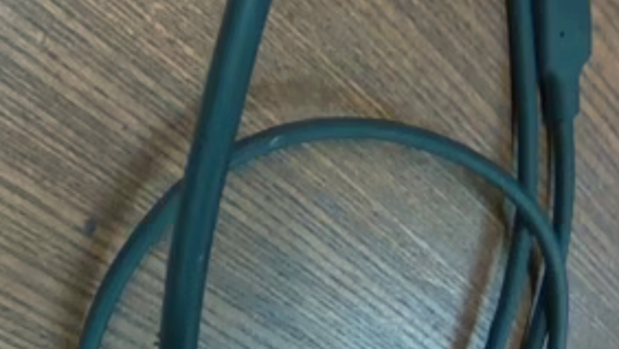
### Which is further off, pixel (x=407, y=161) or pixel (x=117, y=115)?
pixel (x=407, y=161)

### Pick the nearer of pixel (x=249, y=227) and pixel (x=591, y=205).
pixel (x=249, y=227)

### Check whether the distance from the camera to pixel (x=527, y=268) is below 4 inches.
no

### I need to know: is pixel (x=317, y=137) over 9 inches from the camera?
no

### Report the depth value at pixel (x=341, y=224). Answer in inches. Number only.
5.9

